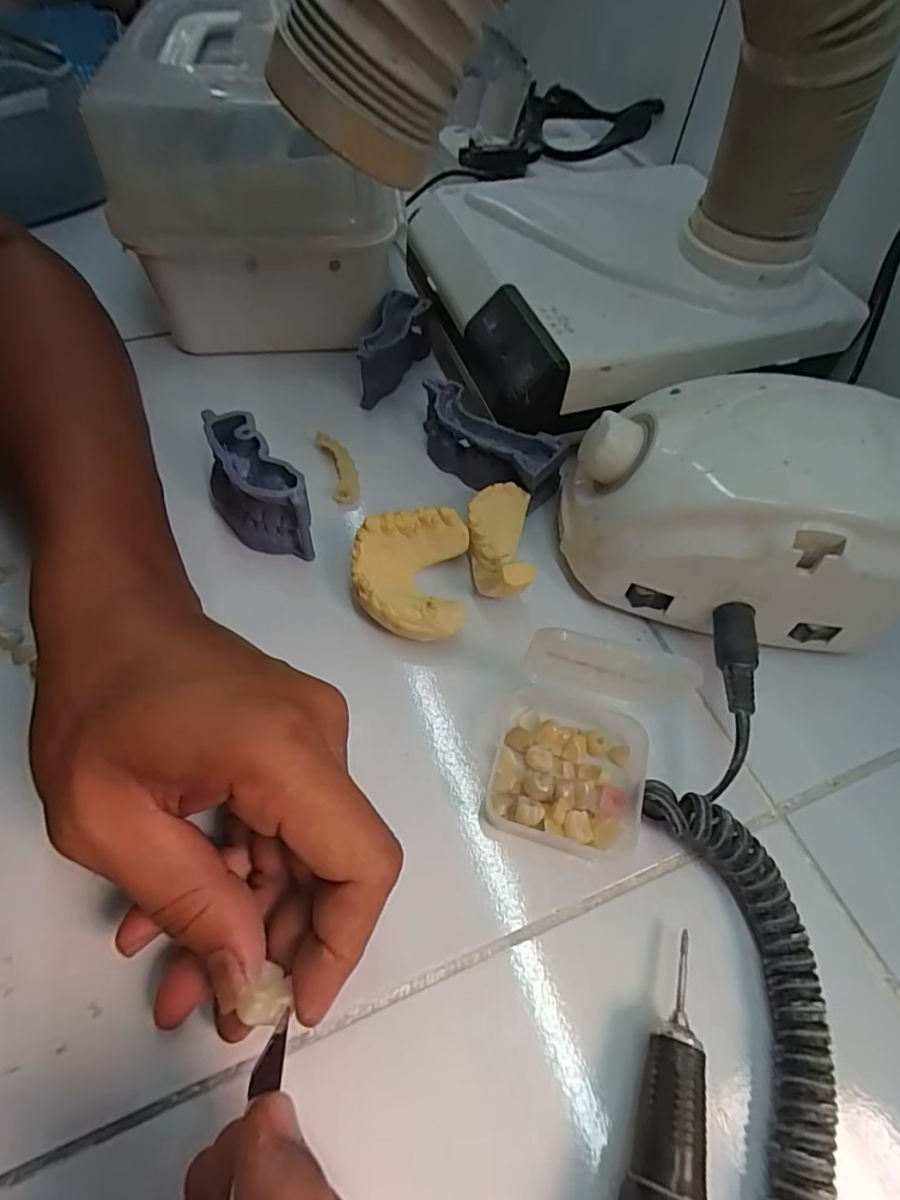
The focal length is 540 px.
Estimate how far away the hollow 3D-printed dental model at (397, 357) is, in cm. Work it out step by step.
Edges: (421, 299), (362, 408)
True span ≈ 7.5 cm
Span in the image = sqrt((421 - 362)^2 + (408 - 299)^2) = 124 px
Distance = focal length * true span / span in the image = 540 * 7.5 / 124 = 32.7 cm
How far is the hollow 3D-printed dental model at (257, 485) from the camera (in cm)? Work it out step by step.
Edges: (249, 414), (267, 554)
True span ≈ 6.8 cm
Span in the image = sqrt((267 - 249)^2 + (554 - 414)^2) = 141 px
Distance = focal length * true span / span in the image = 540 * 6.8 / 141 = 26.0 cm
